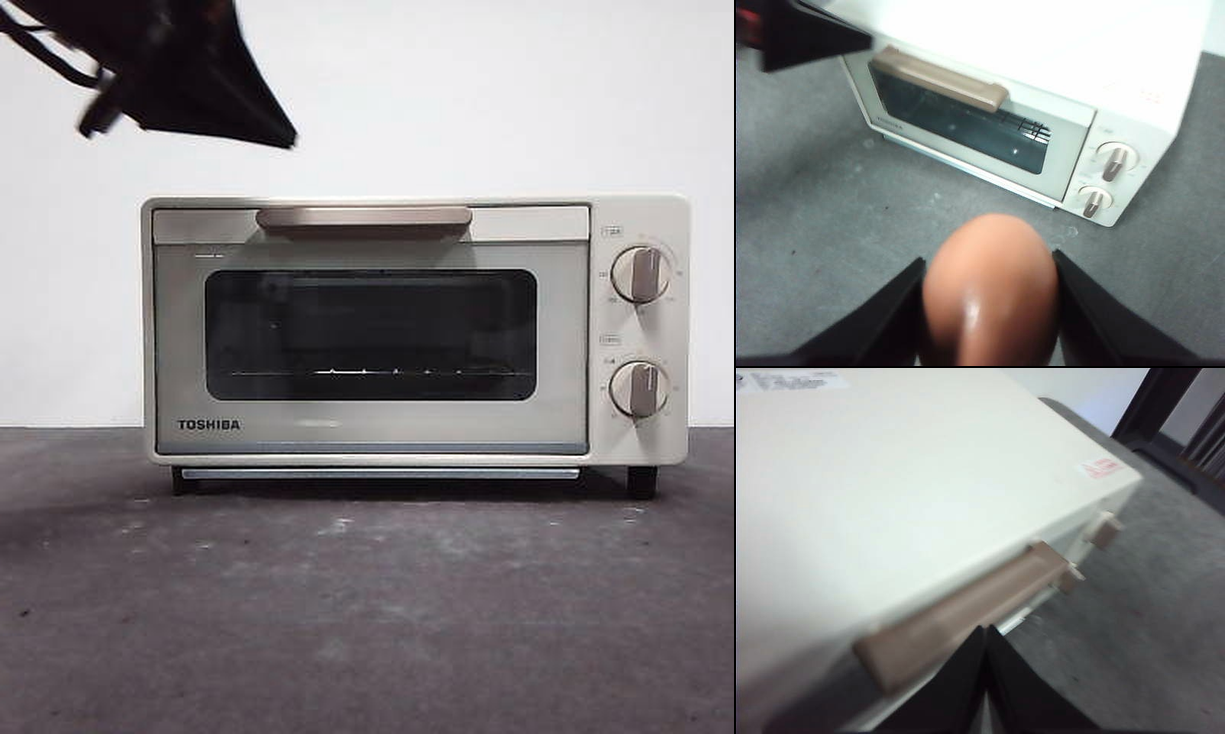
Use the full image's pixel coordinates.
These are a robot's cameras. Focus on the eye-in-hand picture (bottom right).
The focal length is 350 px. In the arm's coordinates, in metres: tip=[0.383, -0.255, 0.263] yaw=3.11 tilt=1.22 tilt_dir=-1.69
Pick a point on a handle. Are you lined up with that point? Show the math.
Handle: pixel (966, 615)
Going straight down, the gripper lands at: (972, 674)
Offset right in the picture ≈ -0.002 m
Offset up in the picture ≈ 0.037 m
Picture right, in the arm's axes = (cos(yaw), sin(yaw)) = (cos(3.11), sin(3.11)) = (-1.000, 0.032)
Picture up, in the arm's axes = (-sin(yaw), cos(yaw)) = (-0.032, -1.000)
Move = offset right × picture right + offset up × picture up = -0.002 × (-1.000, 0.032) + 0.037 × (-0.032, -1.000) = (0.001, -0.037) m
Target = tip + move = (0.383, -0.255) + (0.001, -0.037) = (0.384, -0.292) m
Length of the move = √(0.001² + (-0.037)²) = 0.037 m
Lined up (within 0.02 m)? 0.037 ≥ 0.02, so no
